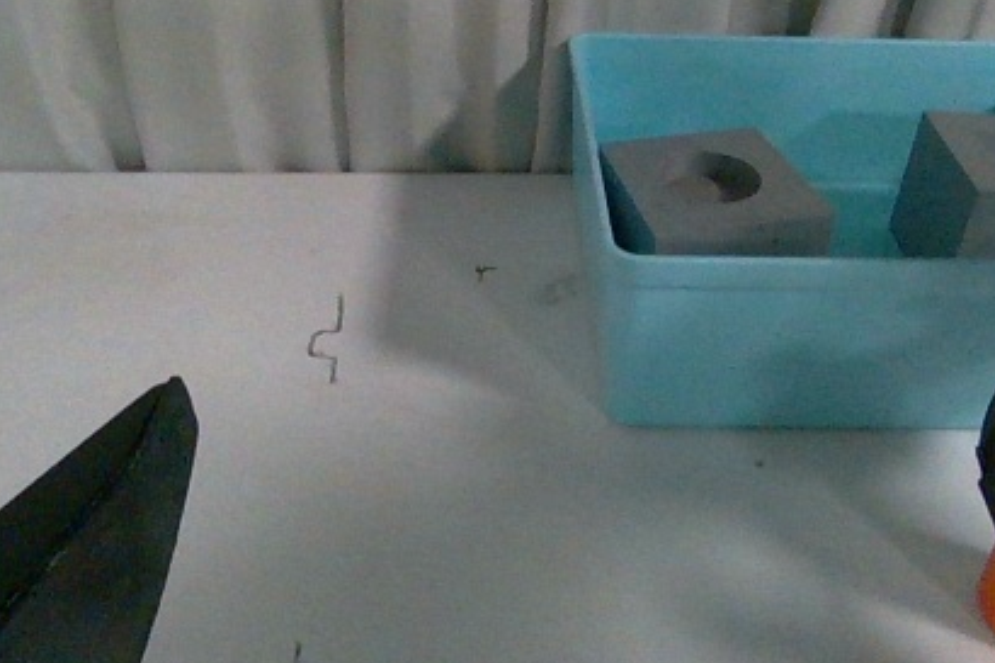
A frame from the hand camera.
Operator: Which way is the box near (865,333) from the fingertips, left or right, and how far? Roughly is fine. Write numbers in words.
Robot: One hundred fifty-six millimetres to the right.
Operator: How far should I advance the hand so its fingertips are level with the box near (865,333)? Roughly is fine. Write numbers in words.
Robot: Two hundred forty-seven millimetres.
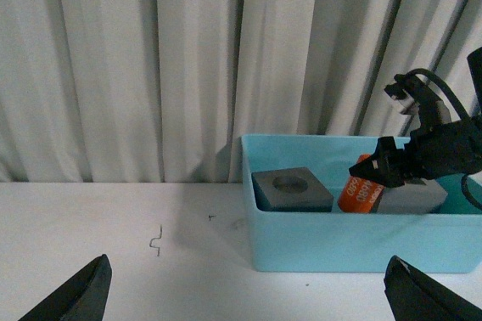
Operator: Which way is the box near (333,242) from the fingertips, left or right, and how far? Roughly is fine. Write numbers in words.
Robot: One hundred forty-four millimetres to the right.
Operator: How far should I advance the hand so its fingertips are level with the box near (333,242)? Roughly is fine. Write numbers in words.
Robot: Two hundred forty-nine millimetres.
